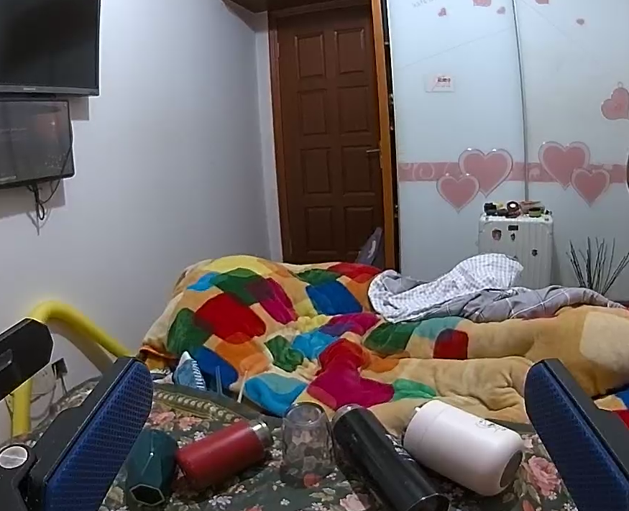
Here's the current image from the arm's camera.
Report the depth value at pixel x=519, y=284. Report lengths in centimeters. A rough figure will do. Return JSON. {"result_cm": 127}
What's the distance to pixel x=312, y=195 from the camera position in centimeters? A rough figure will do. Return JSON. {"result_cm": 318}
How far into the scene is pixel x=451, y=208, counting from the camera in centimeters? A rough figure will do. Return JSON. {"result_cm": 230}
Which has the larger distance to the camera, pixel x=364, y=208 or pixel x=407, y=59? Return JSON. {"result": "pixel x=364, y=208"}
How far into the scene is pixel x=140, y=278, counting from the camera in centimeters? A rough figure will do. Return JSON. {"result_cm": 198}
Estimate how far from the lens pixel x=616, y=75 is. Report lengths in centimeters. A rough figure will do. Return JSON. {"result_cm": 180}
